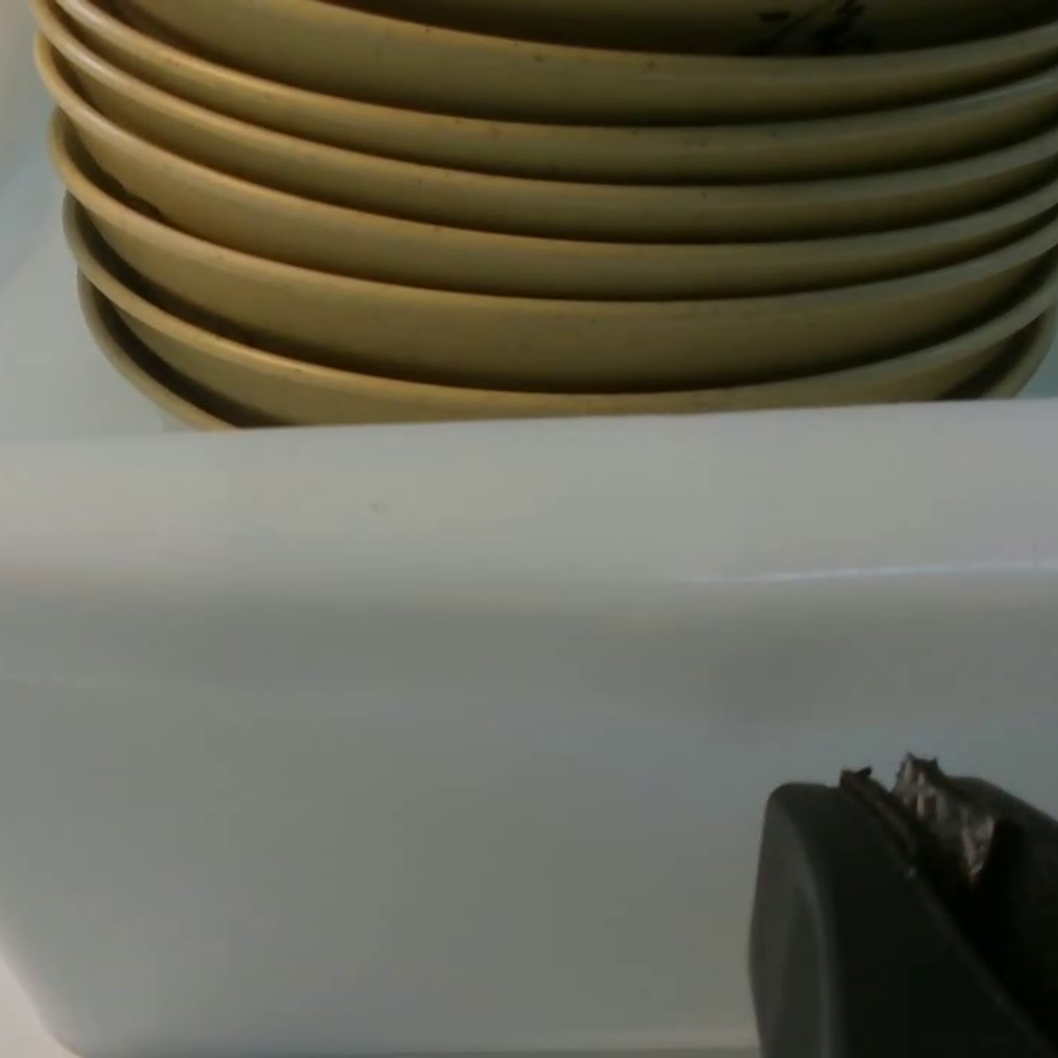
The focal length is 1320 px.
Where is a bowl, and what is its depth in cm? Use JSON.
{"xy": [351, 53], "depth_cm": 19.5}
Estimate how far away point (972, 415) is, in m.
0.137
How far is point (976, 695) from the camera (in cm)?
12.8
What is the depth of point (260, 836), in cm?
18.8
